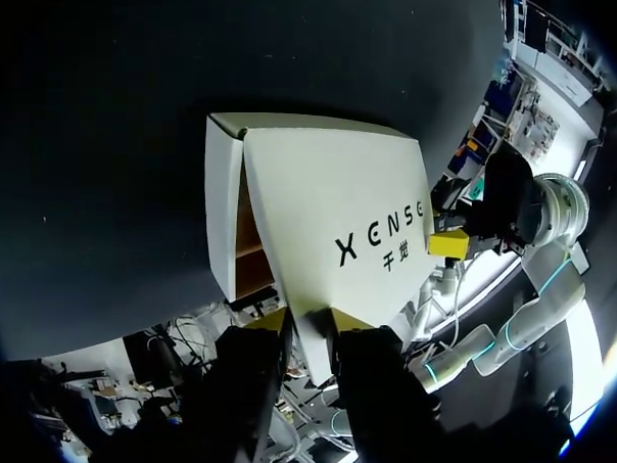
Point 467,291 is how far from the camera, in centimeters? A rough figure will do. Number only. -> 393
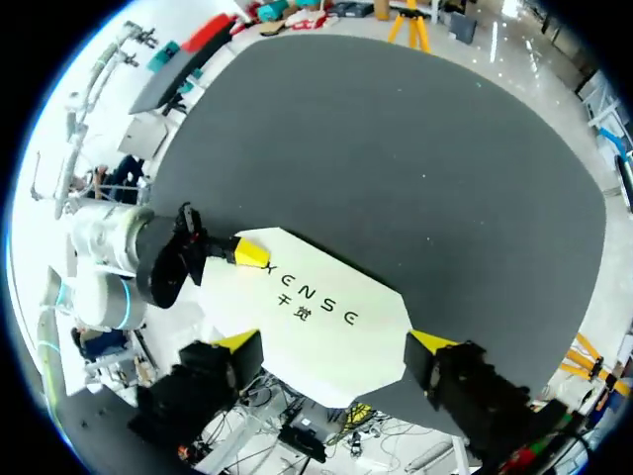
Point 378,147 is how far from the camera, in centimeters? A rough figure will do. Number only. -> 29
